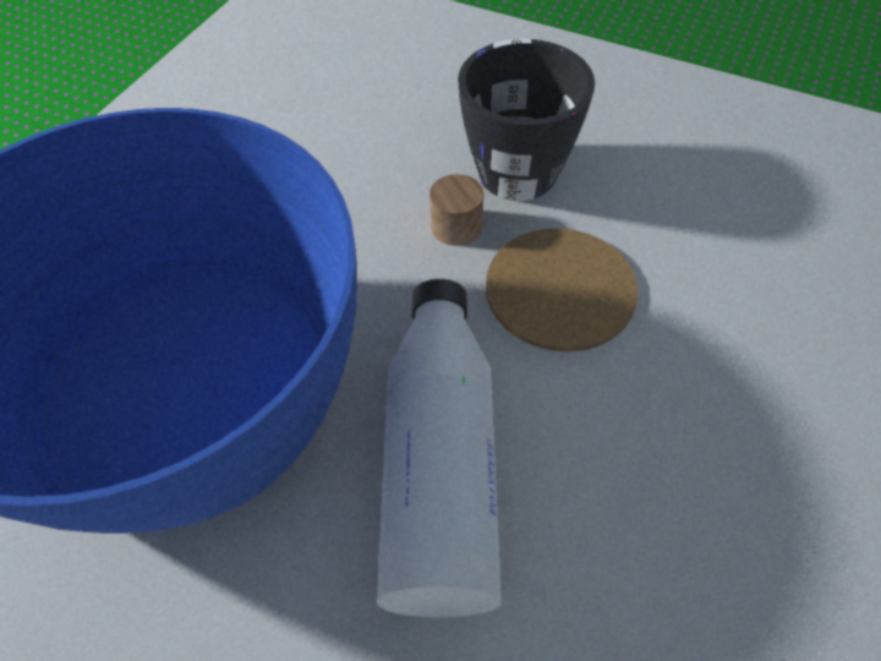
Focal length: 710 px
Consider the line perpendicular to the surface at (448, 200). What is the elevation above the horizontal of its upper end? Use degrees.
90°
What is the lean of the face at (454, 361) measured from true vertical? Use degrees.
73°
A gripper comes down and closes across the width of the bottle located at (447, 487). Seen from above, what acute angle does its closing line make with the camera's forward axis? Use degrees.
90°
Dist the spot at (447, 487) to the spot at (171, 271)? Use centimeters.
22 centimetres
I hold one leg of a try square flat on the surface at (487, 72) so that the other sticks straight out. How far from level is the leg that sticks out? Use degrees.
7°
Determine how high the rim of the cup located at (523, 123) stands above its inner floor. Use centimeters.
7 centimetres
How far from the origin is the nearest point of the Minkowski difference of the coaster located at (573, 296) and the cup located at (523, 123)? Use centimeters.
3 centimetres
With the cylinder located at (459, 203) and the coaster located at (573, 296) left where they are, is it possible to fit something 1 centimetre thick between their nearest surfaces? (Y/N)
Y
